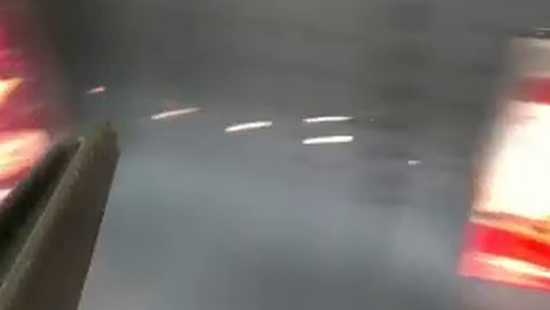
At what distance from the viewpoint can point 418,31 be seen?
13.27 inches

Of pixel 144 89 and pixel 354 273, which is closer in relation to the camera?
pixel 354 273

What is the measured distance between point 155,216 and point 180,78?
95 mm

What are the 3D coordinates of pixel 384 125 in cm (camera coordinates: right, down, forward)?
(6.9, -1.8, 38.1)

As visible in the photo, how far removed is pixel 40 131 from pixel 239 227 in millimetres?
144

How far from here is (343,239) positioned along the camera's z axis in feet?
1.243

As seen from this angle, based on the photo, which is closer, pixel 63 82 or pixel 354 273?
pixel 354 273

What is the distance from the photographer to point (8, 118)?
0.391m

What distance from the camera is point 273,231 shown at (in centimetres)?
38.6

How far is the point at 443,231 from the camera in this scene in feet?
1.236

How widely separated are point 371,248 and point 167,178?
0.478ft

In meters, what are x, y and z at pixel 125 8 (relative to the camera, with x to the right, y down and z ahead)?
(-0.093, -0.093, 0.395)

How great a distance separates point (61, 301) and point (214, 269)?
0.285 metres

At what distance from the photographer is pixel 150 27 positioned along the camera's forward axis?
399mm

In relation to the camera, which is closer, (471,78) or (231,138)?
(471,78)

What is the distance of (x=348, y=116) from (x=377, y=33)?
0.200 feet

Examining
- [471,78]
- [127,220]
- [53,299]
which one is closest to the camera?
[53,299]

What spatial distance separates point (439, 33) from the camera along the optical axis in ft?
1.093

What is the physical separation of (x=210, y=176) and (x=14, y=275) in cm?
33.9

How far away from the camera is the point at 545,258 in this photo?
34.7 centimetres

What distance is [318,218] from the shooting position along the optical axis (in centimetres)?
39.0

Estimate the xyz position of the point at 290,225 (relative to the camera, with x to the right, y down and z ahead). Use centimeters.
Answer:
(1.1, 4.4, 38.7)

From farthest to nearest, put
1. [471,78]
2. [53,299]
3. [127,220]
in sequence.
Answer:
[127,220] → [471,78] → [53,299]
